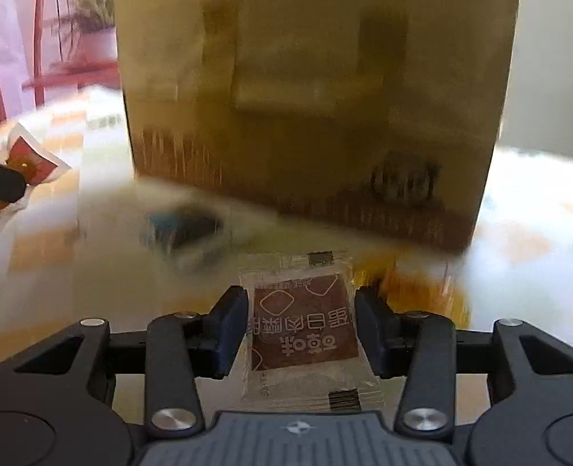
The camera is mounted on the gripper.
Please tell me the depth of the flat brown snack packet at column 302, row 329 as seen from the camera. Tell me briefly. 13.2cm from the camera.
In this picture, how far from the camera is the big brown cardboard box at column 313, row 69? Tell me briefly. Somewhere near 24.1cm.
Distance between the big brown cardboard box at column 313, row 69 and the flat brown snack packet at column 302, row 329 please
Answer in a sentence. The distance is about 16.8cm.
